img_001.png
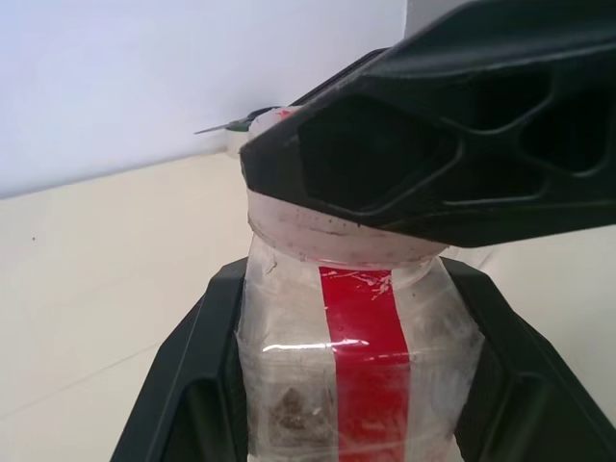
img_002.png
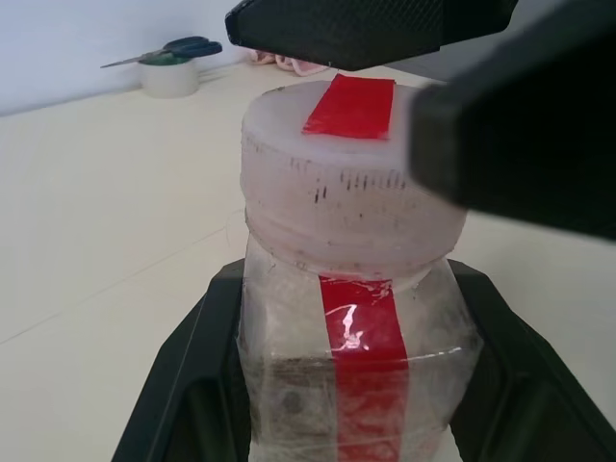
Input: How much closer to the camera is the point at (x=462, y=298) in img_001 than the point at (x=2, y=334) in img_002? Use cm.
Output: 15.7 cm
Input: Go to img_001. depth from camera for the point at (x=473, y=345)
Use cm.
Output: approximately 6.1 cm
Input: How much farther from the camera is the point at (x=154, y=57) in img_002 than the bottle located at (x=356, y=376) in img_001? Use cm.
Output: 47.7 cm
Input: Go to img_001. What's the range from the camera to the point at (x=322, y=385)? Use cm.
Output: approximately 5.9 cm
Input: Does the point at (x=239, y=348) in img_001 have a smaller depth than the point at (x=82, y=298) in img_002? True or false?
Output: true
